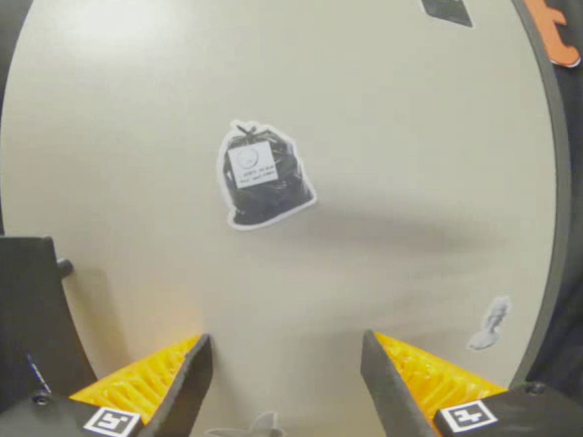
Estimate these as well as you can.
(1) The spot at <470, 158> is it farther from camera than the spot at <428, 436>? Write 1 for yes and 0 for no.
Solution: 1
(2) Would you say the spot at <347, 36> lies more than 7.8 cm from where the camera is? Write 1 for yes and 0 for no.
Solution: 1
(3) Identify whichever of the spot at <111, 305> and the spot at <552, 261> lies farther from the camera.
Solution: the spot at <552, 261>
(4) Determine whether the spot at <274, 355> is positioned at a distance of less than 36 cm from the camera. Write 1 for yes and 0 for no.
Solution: 1
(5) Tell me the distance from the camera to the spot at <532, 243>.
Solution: Approximately 18 cm.
